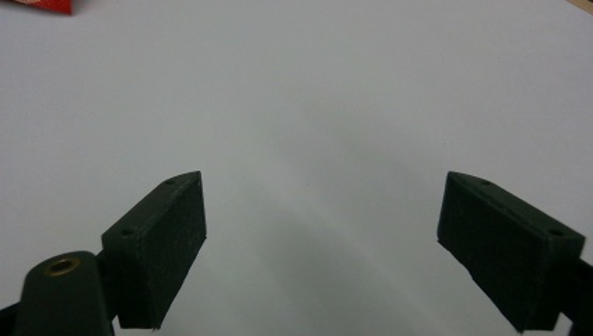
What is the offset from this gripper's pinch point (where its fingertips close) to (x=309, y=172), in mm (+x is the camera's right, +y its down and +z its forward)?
(-1, -6, 48)

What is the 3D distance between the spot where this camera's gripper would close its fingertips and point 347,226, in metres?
0.04

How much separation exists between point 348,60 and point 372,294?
0.493 ft

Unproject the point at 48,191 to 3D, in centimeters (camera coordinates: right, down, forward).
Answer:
(-11.2, 1.0, 13.6)

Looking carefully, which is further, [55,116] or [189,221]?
[55,116]

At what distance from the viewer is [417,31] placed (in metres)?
0.24

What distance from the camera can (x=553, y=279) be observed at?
6.4cm

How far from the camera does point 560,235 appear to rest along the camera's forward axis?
6.4 cm

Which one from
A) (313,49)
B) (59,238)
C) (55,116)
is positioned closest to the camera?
(59,238)

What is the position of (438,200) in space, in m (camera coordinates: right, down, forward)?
(0.077, 0.017, 0.162)

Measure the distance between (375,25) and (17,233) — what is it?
25.0 centimetres

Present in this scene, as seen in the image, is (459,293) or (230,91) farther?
(230,91)

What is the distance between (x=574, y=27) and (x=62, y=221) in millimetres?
409

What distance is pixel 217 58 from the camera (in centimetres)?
19.3

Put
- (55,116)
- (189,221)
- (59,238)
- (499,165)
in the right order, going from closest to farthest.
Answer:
(189,221), (59,238), (55,116), (499,165)

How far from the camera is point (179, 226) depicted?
0.08 m

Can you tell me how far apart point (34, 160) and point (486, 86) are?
0.905ft

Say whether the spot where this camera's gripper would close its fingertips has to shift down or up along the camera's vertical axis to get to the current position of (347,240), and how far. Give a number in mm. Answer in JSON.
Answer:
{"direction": "down", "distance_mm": 26}

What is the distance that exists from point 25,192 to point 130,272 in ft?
0.37

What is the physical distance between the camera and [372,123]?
183 mm

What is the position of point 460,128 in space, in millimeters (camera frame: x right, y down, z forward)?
(105, -26, 192)

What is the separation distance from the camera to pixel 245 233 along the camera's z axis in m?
0.14

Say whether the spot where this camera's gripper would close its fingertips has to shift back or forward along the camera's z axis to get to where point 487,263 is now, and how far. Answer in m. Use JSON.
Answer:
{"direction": "back", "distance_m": 0.034}

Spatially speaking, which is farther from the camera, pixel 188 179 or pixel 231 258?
pixel 231 258

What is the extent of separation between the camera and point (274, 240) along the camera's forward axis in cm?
14.0

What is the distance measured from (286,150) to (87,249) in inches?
3.97

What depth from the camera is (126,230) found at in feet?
0.22
